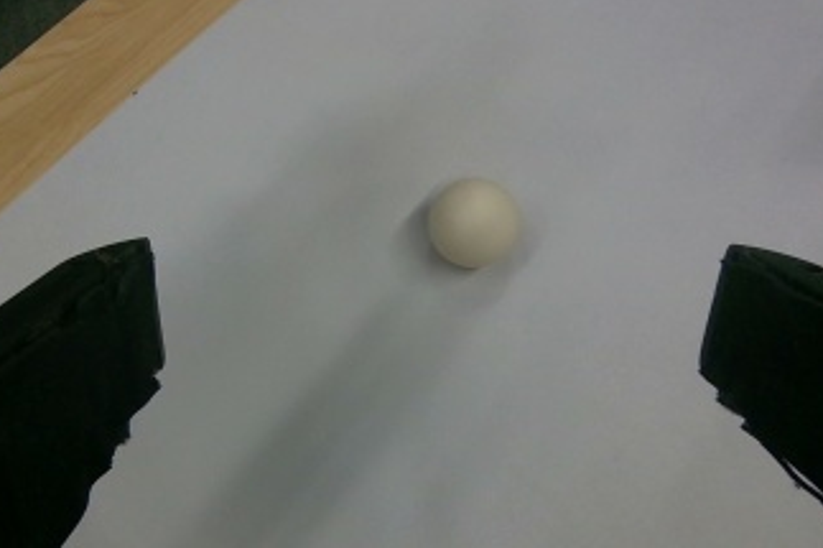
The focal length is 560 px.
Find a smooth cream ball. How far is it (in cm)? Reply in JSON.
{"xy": [475, 220], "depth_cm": 23.2}
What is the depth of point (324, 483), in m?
0.232
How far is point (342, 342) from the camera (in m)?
0.252
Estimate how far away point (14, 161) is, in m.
0.316
